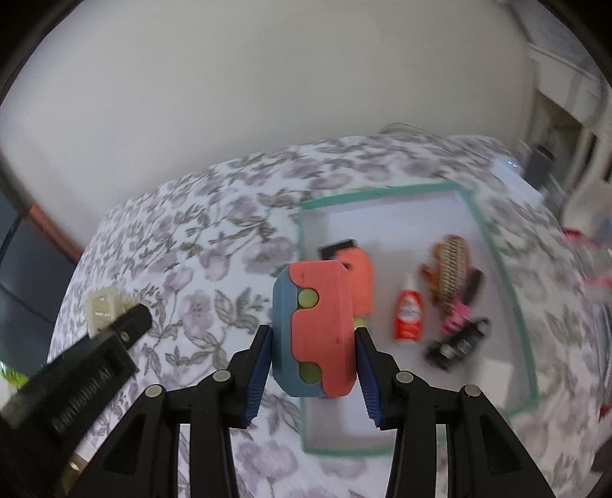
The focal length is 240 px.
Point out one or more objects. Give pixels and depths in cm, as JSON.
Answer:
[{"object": "blue-and-coral plastic toy block", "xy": [314, 330], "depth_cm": 10.6}, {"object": "bedspread", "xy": [199, 245], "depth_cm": 35.8}]

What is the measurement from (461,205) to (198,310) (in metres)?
0.393

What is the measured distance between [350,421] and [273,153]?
0.493m

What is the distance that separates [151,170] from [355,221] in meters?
0.633

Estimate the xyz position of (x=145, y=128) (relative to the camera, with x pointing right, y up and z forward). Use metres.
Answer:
(-0.444, 0.379, 0.431)

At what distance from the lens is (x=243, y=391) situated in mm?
70

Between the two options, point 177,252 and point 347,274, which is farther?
point 177,252

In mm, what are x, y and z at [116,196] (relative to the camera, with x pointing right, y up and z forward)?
(-722, 274, 621)

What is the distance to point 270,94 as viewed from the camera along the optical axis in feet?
1.266

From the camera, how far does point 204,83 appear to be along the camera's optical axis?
0.354 metres

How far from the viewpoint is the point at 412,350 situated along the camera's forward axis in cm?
20.5

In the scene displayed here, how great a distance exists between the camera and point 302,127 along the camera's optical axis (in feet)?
1.468

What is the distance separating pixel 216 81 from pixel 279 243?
401 mm

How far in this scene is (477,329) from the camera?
0.552 feet

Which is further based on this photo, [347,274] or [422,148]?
[422,148]

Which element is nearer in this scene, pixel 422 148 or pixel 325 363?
pixel 325 363

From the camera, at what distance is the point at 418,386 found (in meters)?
0.067

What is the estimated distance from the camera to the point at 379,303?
0.239m
